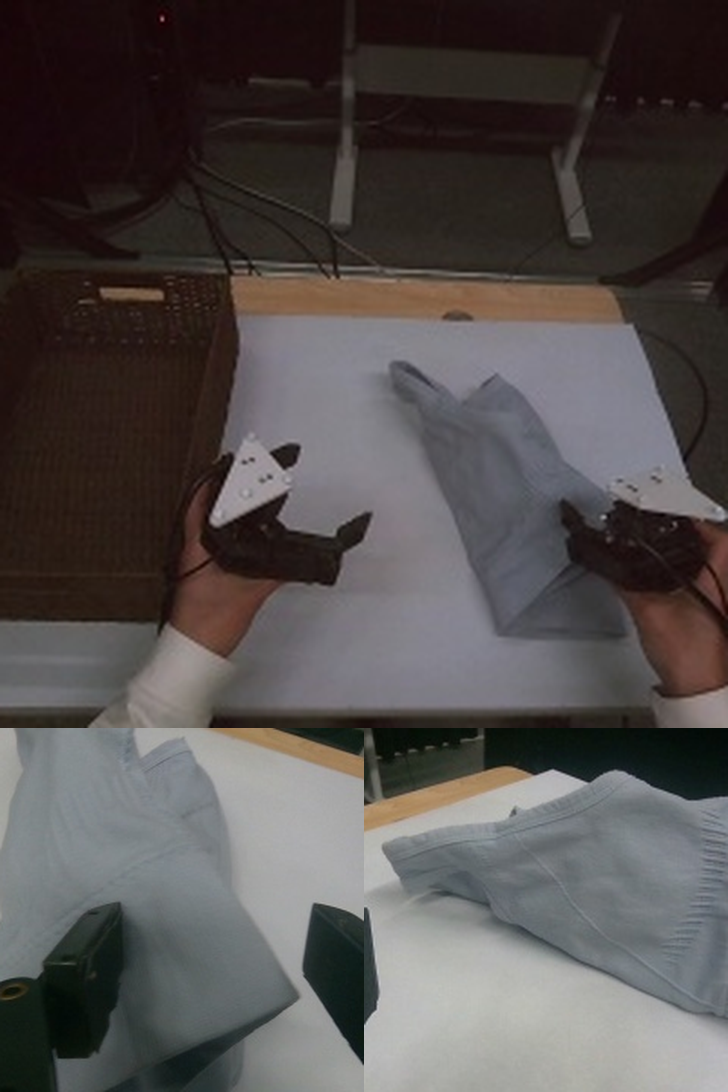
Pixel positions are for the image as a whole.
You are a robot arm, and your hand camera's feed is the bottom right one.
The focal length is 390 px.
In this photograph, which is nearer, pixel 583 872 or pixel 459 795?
pixel 583 872

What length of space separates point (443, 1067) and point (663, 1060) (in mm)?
134

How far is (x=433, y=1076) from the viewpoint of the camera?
0.724ft

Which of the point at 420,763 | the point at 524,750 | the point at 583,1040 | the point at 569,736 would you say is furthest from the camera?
the point at 420,763

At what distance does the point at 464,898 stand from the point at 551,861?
0.10 metres

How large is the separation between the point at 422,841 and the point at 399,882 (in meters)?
0.07

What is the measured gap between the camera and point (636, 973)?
28.7 cm

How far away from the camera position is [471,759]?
234.3cm

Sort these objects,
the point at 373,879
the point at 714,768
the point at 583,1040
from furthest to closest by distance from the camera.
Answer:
the point at 714,768, the point at 373,879, the point at 583,1040

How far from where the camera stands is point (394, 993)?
0.858ft

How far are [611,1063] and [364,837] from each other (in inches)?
13.16

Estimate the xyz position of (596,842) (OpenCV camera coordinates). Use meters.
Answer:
(0.035, -0.047, 0.279)

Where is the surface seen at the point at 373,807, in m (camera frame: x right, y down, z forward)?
(-0.225, -0.135, 0.506)

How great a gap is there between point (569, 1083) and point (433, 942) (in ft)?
0.48

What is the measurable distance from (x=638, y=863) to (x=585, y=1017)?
111 millimetres

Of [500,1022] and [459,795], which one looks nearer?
[500,1022]

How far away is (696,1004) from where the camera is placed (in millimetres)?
274

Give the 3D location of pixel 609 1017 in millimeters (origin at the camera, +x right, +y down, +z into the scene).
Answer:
(42, 72, 266)

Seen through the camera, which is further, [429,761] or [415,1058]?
[429,761]

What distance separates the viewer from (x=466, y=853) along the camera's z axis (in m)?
0.29

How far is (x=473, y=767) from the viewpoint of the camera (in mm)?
2264

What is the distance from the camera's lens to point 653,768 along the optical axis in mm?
952

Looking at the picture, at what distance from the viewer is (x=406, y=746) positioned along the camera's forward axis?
7.337 feet
